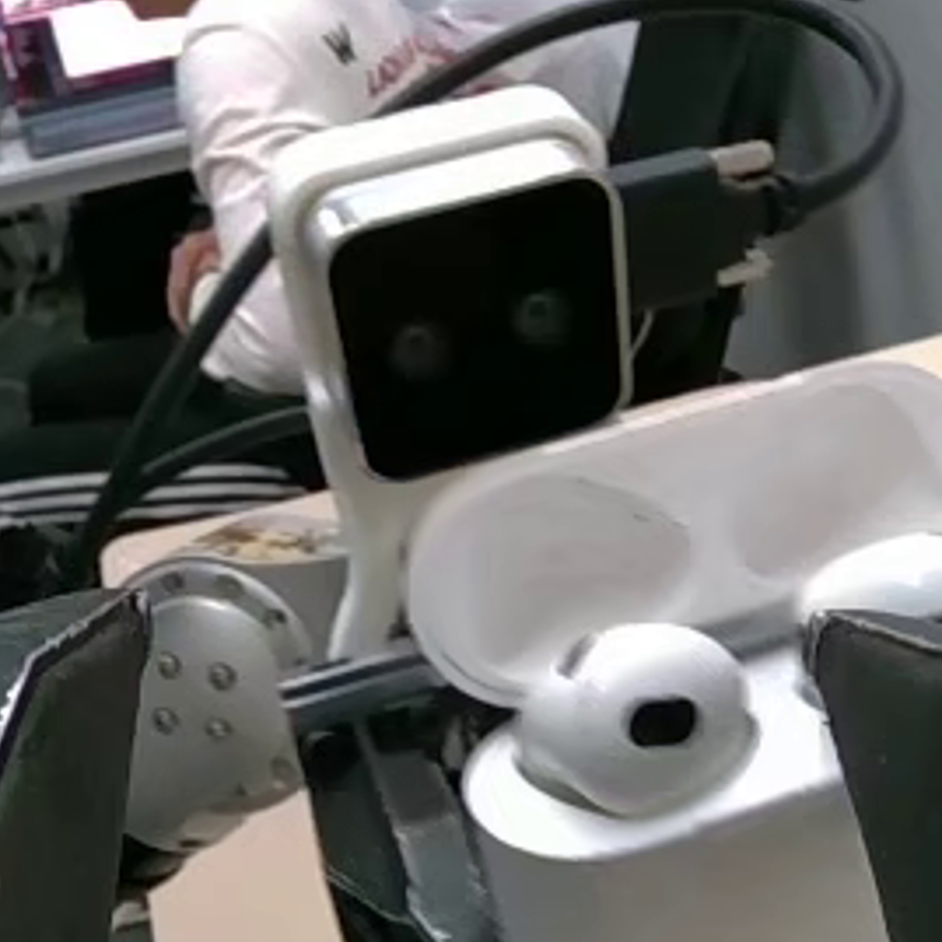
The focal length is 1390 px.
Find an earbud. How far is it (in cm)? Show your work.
Position in the image: (639, 723)
Endpoints: (520, 744), (746, 698)
Size in the image = sqrt((746 - 520)**2 + (744 - 698)**2) = 231 px
Physical size ~ 2.4 cm
Depth = focal length * physical size / size in the image = 1390 * 2.4 / 231 = 14.4 cm
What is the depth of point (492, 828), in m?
0.141
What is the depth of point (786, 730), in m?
0.146
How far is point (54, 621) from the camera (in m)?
0.084
